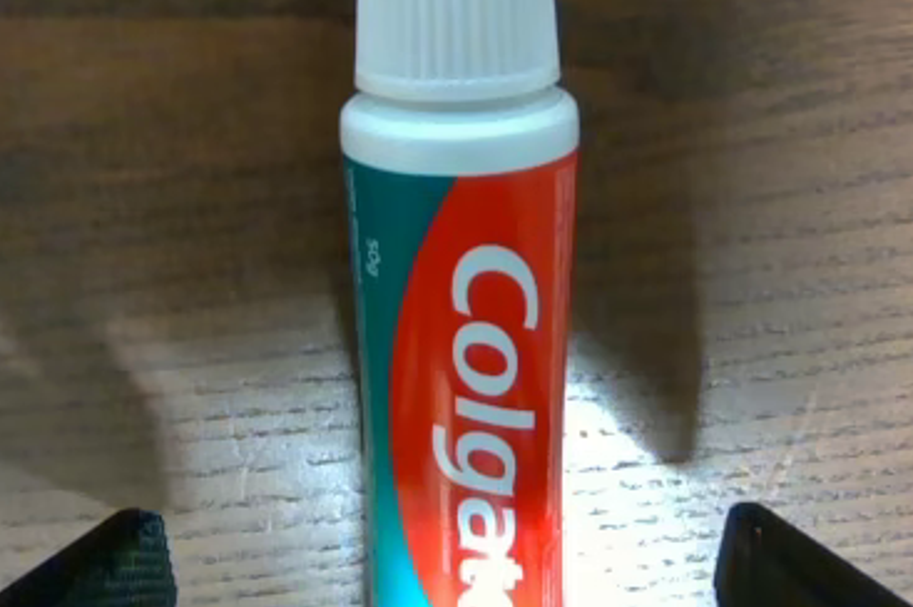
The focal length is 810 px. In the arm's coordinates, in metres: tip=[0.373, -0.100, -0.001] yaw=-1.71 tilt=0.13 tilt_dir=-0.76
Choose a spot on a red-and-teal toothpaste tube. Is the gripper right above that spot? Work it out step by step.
Red-and-teal toothpaste tube: at (458, 123)
Spot straight below the gripper: (416, 548)
Error right in the image ≈ 0.003 m
Error up in the image ≈ 0.053 m
Image right, in the arm's axes = (cos(yaw), sin(yaw)) = (cos(-1.71), sin(-1.71)) = (-0.139, -0.990)
Image up, in the arm's axes = (-sin(yaw), cos(yaw)) = (0.990, -0.139)
Move = error right × image right + error up × image up = 0.003 × (-0.139, -0.990) + 0.053 × (0.990, -0.139) = (0.052, -0.010) m
New position = tip + move = (0.373, -0.100) + (0.052, -0.010) = (0.425, -0.110) m
Length of the move = √(0.052² + (-0.010)²) = 0.053 m
Lined up (within 0.02 m)? 0.053 ≥ 0.02, so no
